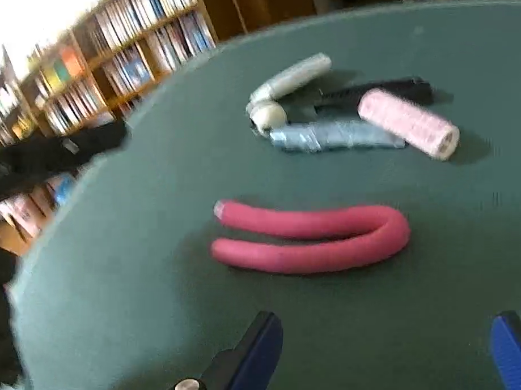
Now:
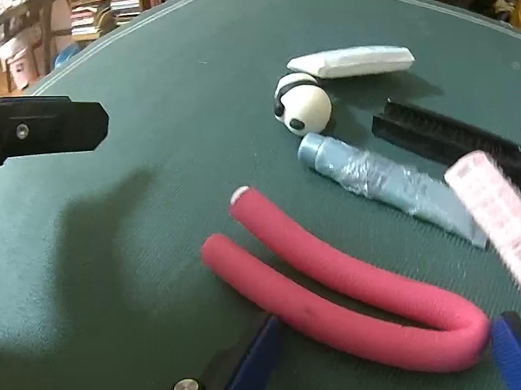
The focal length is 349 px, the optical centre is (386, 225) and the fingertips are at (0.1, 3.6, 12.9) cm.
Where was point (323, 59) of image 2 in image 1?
[269, 85]
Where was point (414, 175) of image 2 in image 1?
[344, 123]
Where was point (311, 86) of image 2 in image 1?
[267, 104]
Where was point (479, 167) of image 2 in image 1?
[379, 99]
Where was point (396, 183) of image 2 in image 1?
[335, 133]
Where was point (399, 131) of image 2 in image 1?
[332, 106]
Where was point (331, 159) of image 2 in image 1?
[293, 138]
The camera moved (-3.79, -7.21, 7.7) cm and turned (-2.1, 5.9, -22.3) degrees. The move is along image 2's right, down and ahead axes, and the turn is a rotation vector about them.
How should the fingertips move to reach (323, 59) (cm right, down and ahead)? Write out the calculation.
Match in image 1: (269, 85)
Lens distortion: too large to triangulate
Depth ≈ 20.7 cm
Right of the camera ≈ -4.1 cm
Down from the camera ≈ -10.9 cm
From the fingertips = (right, down, depth) - fingertips = (-4.1, -10.9, 20.7) - (0.1, 3.6, 12.9) = (-4.2, -14.5, 7.8) cm
Would closing now pinch that exact spot? no
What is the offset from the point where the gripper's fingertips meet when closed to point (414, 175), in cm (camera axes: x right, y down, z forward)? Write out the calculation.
Match in image 1: (344, 123)
Lens distortion: small
With the camera's turn undone = (344, 123) rotated by (2.1, -5.9, 22.3) degrees = (353, 92)
Shift in y = 92 - 175 = -83 px
Pixels from centre = 92 - 225 = -133 px
Depth = (focal length * move down - pixels from centre * move ahead) / shift = (349 * (-7.21) - (-133) * 7.7) / (-83) = (-2516.29 - (-1024.1)) / (-83) = -1492.19 / (-83) = 18.0 cm
Right of the camera = (x - centre x) * depth / focal length = (414 - 386) * 18.0 / 349 = 1.4 cm
Down from the camera = (y - centre y) * depth / focal length = (175 - 225) * 18.0 / 349 = -2.6 cm
From the fingertips = (right, down, depth) - fingertips = (1.4, -2.6, 18.0) - (0.1, 3.6, 12.9) = (1.3, -6.2, 5.1) cm
Would closing now pinch that exact spot? no
